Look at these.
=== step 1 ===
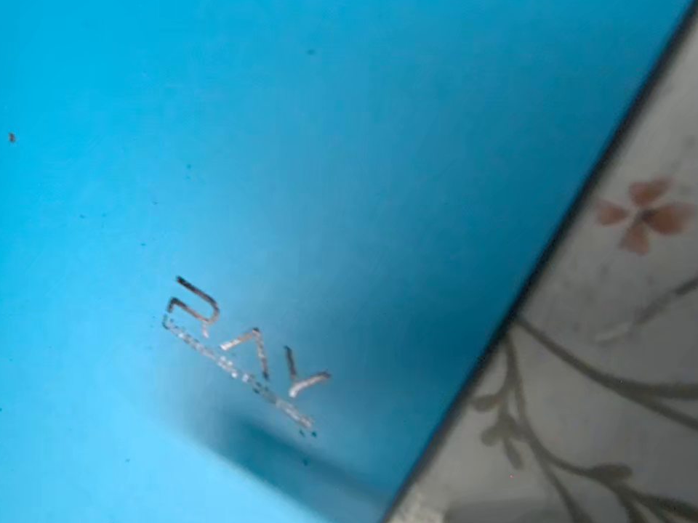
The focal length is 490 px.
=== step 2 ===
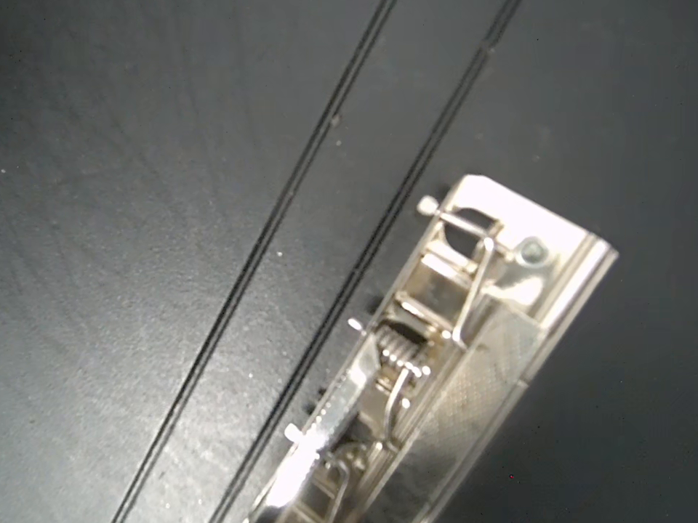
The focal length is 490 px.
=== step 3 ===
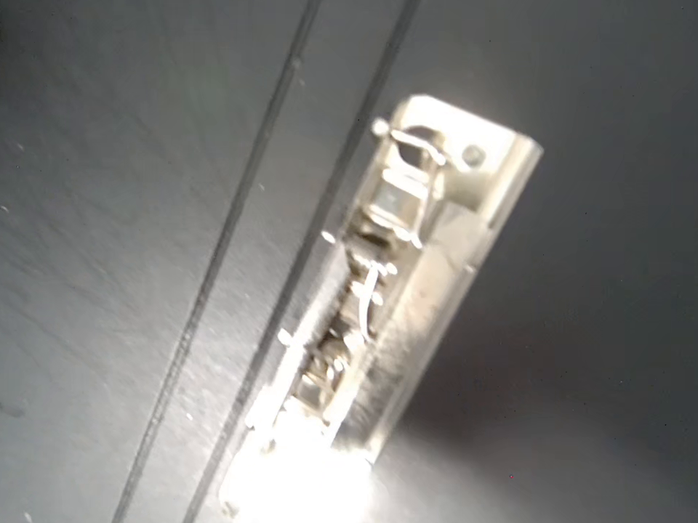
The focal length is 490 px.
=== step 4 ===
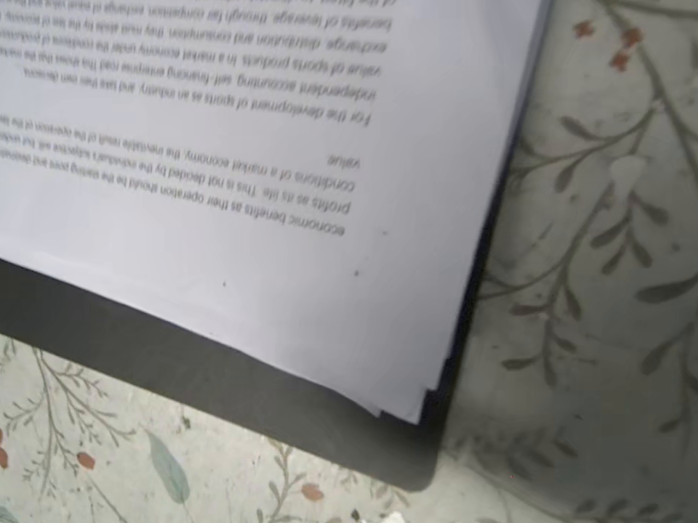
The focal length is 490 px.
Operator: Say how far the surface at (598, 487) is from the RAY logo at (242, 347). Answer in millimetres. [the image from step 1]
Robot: 69 millimetres
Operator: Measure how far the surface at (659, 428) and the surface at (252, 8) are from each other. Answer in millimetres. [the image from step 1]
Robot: 98 millimetres
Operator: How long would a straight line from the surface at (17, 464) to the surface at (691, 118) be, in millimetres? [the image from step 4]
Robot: 232 millimetres
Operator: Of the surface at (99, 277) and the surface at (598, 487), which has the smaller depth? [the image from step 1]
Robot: the surface at (598, 487)
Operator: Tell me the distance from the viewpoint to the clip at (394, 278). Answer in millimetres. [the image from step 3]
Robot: 110 millimetres
